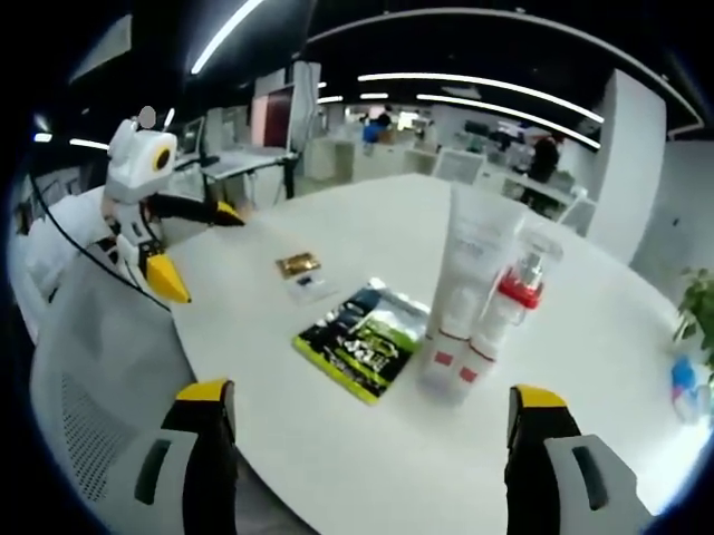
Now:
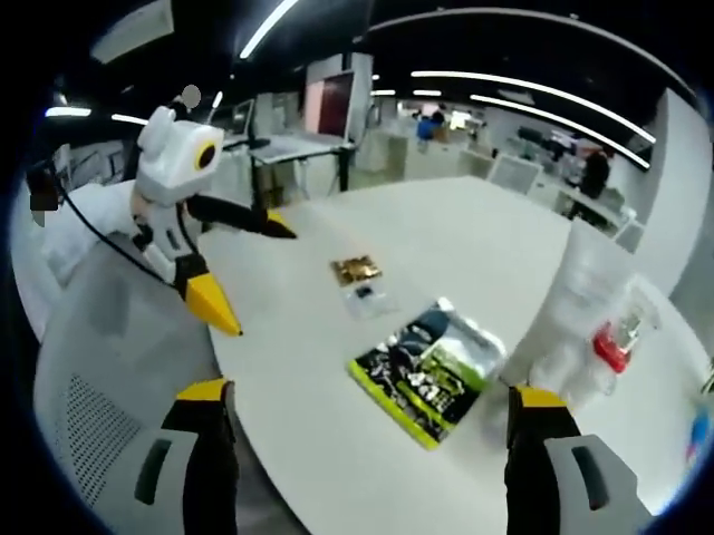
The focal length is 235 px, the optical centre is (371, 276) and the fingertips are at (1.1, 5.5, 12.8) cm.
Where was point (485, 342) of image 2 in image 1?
[416, 311]
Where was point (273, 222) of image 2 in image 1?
[223, 211]
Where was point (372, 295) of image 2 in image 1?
[312, 283]
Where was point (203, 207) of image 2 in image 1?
[162, 205]
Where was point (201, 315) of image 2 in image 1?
[159, 290]
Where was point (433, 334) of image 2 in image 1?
[366, 308]
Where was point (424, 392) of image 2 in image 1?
[360, 356]
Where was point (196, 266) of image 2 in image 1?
[155, 249]
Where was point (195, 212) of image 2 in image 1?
[155, 210]
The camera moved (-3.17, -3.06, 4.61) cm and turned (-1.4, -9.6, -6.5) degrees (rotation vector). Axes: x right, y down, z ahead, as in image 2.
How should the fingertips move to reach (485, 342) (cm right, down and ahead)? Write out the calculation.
In image 1: (416, 311)
Lens distortion: too large to triangulate
Depth by eye ≈ 25.3 cm
Right of the camera ≈ 13.8 cm
Down from the camera ≈ 8.1 cm
Offset = (right, down, depth) - fingertips = (13.8, 8.1, 25.3) - (1.1, 5.5, 12.8) = (12.7, 2.6, 12.5) cm
Is that point where the fingertips would close? no
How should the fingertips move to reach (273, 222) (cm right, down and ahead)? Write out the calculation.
In image 1: (223, 211)
Lens distortion: too large to triangulate
Depth by eye ≈ 24.7 cm
Right of the camera ≈ -11.1 cm
Down from the camera ≈ -6.2 cm
Offset = (right, down, depth) - fingertips = (-11.1, -6.2, 24.7) - (1.1, 5.5, 12.8) = (-12.2, -11.7, 11.9) cm
Is that point where the fingertips would close? no
